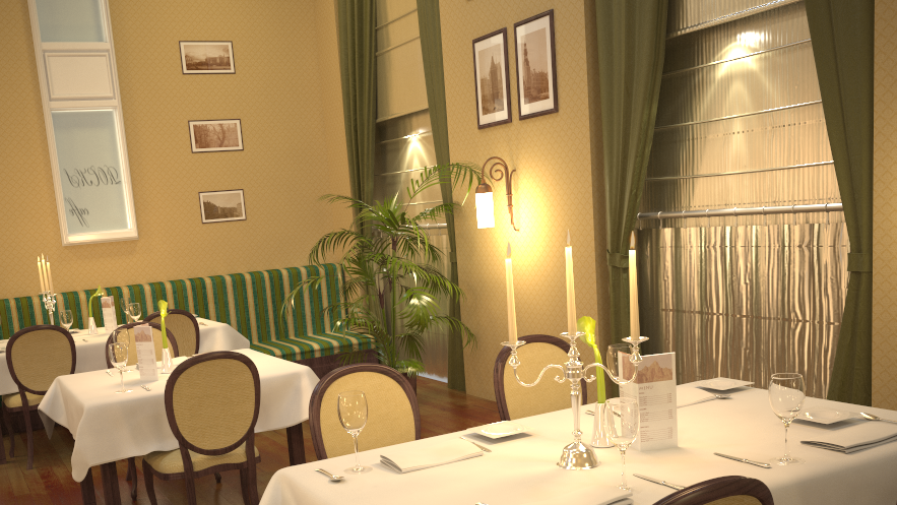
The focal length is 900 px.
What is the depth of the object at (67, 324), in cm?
645.3
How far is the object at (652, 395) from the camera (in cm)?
257.4
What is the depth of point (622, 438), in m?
2.179
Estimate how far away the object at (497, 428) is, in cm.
286.4
